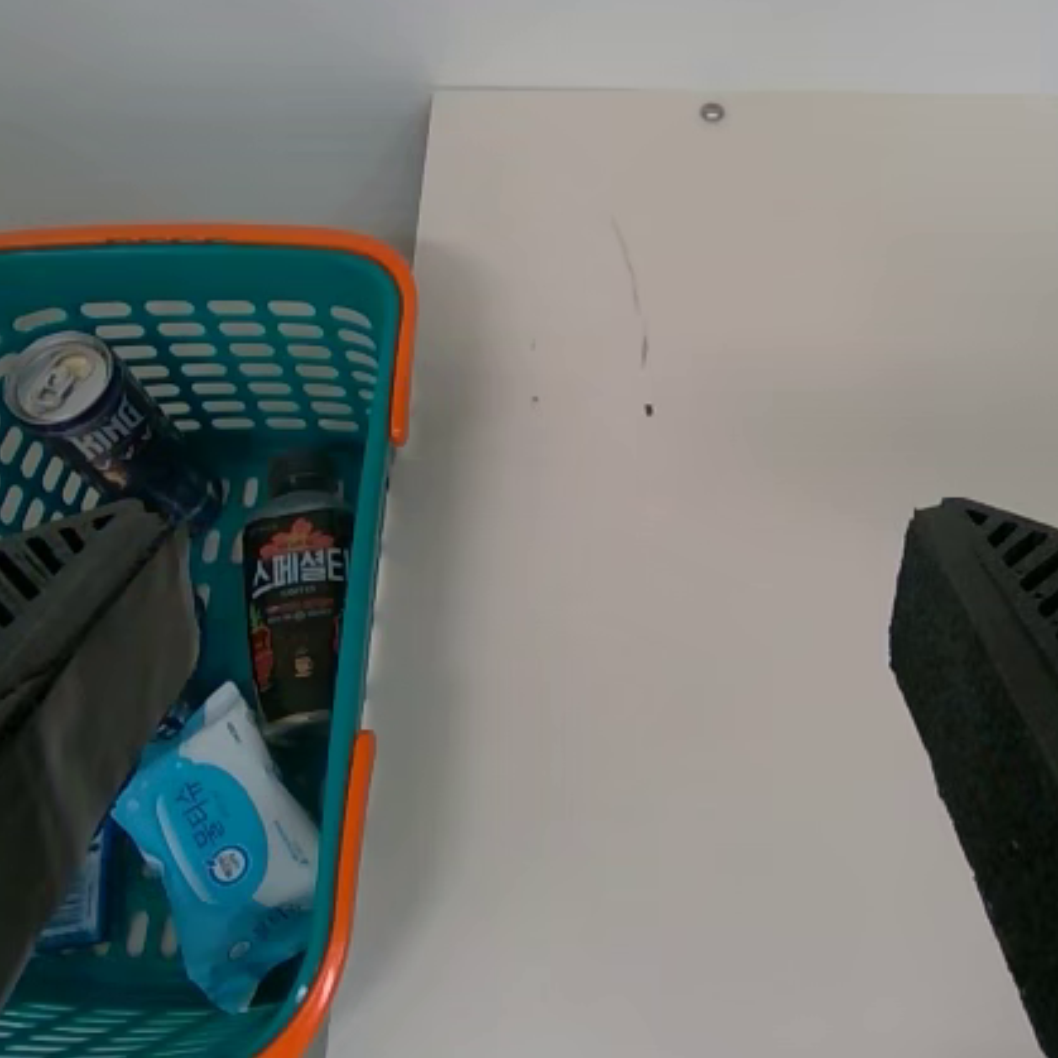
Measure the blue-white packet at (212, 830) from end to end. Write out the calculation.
Actual size ≈ 12.5 cm
Opposite edges: (164, 744), (284, 960)
Apparent size = sqrt((284 - 164)^2 + (960 - 744)^2) = 247 px
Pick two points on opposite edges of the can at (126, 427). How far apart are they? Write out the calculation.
Actual size ≈ 5.1 cm
Opposite edges: (79, 469), (155, 403)
Apparent size = sqrt((155 - 79)^2 + (469 - 403)^2) = 101 px
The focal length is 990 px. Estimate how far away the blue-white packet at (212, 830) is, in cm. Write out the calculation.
Depth = focal length * actual size / apparent size = 990 * 12.5 / 247 = 50.1 cm
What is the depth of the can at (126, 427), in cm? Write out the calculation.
Depth = focal length * actual size / apparent size = 990 * 5.1 / 101 = 50.0 cm
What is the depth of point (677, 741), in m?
0.428
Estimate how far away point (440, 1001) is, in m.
0.382
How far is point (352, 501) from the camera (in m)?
0.601
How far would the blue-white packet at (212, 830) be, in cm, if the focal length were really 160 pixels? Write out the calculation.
Depth = focal length * actual size / apparent size = 160 * 12.5 / 247 = 8.1 cm
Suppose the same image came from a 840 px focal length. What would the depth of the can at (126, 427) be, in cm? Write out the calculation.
Depth = focal length * actual size / apparent size = 840 * 5.1 / 101 = 42.4 cm
